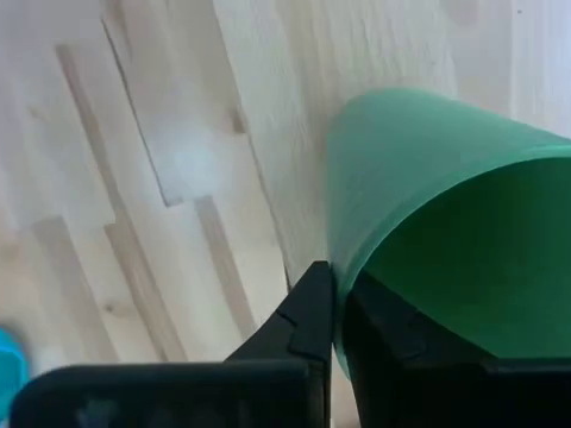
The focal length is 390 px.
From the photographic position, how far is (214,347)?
0.37m

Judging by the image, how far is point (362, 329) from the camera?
81 mm

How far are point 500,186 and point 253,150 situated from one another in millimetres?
120

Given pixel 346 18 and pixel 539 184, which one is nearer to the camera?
pixel 539 184

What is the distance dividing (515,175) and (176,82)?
0.29 meters

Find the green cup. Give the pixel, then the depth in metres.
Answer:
[487,239], 0.146 metres

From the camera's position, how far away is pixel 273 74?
0.657 feet

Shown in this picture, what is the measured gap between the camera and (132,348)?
369 millimetres

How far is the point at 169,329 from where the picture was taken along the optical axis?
0.37 metres

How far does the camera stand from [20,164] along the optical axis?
341 mm

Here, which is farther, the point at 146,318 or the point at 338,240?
the point at 146,318

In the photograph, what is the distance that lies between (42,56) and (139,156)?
11.1 cm

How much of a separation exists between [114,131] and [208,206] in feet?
0.34

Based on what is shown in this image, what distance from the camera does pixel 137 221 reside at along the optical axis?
1.159 ft

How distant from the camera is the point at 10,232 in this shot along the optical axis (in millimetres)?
348

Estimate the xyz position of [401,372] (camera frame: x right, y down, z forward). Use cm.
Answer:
(1.9, 2.6, 6.1)

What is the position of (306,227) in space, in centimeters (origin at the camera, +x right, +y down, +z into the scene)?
(1.2, 0.7, 21.3)

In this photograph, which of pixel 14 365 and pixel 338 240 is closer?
pixel 338 240
